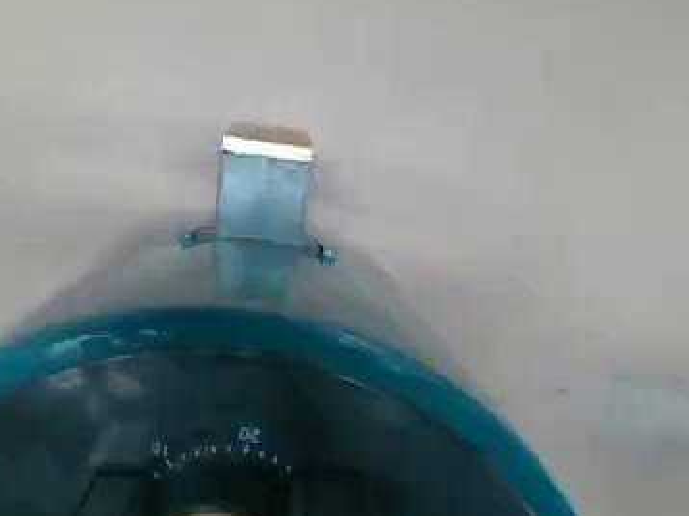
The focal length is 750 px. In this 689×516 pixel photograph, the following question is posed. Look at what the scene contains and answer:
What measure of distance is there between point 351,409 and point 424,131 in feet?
0.93

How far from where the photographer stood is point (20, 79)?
0.40m

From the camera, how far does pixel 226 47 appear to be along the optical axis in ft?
1.35

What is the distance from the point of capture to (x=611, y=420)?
45.5 cm

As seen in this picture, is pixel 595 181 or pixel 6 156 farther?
pixel 595 181

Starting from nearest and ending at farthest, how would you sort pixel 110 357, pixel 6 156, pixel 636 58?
1. pixel 110 357
2. pixel 6 156
3. pixel 636 58

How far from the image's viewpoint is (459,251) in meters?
0.44

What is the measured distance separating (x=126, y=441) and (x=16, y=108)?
303mm

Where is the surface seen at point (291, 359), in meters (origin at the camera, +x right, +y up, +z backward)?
(-0.012, -0.022, -0.165)

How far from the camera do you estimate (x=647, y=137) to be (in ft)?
1.44

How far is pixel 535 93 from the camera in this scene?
43.1 centimetres

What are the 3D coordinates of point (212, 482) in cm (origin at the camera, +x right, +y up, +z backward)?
(-2.8, -4.8, -15.6)

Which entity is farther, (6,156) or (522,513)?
(6,156)

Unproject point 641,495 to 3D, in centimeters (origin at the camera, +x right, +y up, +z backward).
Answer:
(17.7, -14.3, -46.1)

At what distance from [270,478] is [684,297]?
1.175 feet

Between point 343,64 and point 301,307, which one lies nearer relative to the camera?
point 301,307

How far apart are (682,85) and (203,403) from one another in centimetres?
37.6

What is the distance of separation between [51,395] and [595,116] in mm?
361

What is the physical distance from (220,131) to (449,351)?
0.599 ft

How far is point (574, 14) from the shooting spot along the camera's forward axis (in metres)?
0.43

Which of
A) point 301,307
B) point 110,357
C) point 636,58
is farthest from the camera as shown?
point 636,58

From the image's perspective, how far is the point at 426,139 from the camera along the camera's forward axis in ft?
1.40

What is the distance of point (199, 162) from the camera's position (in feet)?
1.36
